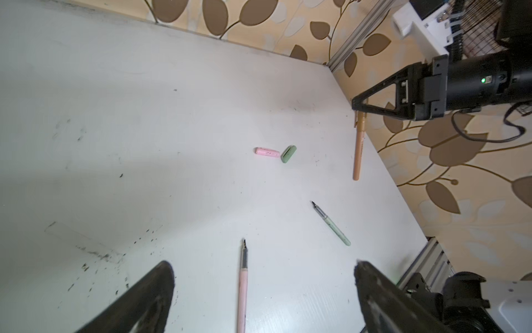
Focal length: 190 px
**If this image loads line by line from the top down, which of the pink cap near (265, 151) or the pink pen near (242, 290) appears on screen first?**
The pink cap.

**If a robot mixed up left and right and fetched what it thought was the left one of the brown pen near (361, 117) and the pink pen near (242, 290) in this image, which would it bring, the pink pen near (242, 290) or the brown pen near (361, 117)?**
The brown pen.

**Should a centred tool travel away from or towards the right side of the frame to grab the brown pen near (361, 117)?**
Towards.

